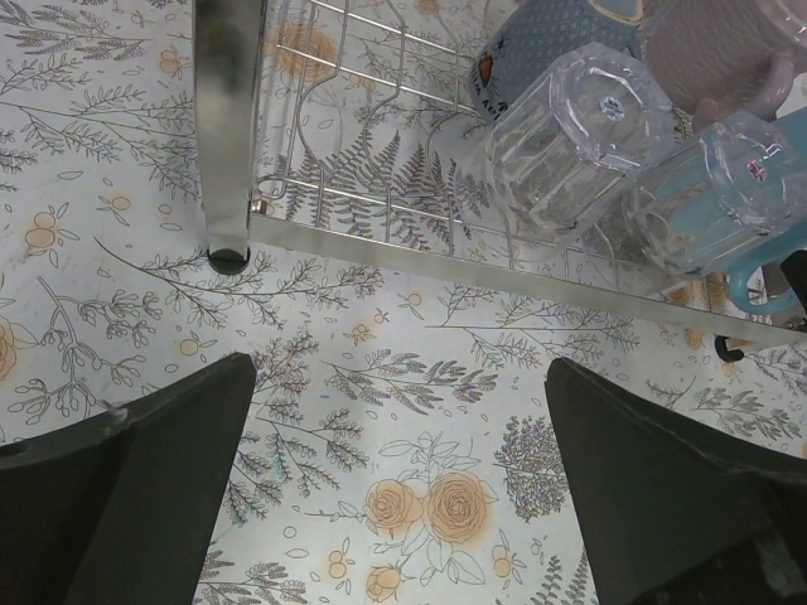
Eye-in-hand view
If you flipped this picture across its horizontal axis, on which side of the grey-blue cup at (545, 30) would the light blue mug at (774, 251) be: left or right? Right
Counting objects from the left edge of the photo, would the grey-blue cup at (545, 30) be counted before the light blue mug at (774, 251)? Yes
